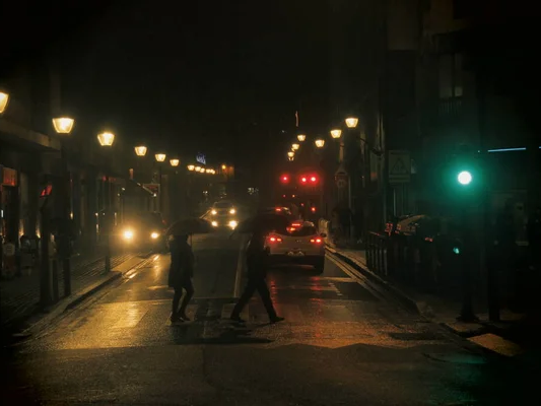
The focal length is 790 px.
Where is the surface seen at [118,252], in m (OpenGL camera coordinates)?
(-6.52, -2.11, -33.81)

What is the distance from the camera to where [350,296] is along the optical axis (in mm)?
17575

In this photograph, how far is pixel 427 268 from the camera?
18.5m

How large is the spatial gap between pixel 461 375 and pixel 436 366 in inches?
18.6

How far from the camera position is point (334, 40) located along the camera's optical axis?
67.8 meters

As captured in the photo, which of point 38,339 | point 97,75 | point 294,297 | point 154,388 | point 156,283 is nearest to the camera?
point 154,388

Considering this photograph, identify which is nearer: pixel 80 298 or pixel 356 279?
pixel 80 298

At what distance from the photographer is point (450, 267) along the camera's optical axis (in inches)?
699

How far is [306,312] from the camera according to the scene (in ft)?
49.1

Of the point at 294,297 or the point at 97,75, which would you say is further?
the point at 97,75

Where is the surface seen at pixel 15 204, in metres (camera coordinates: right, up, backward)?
(-8.78, -0.05, -27.14)

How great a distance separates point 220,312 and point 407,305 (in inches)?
150

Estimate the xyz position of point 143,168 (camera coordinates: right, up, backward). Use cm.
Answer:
(-988, 265, -6152)

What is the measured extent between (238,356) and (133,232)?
2472 cm

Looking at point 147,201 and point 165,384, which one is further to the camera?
point 147,201

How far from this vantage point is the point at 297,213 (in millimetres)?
53095

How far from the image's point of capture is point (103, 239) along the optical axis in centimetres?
4172

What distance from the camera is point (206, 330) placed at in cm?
1274

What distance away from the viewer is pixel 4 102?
45.5 ft

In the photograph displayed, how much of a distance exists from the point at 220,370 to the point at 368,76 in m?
38.0

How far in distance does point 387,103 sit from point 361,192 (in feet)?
37.0

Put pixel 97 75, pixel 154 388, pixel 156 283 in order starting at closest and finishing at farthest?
pixel 154 388, pixel 156 283, pixel 97 75

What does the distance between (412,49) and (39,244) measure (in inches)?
753
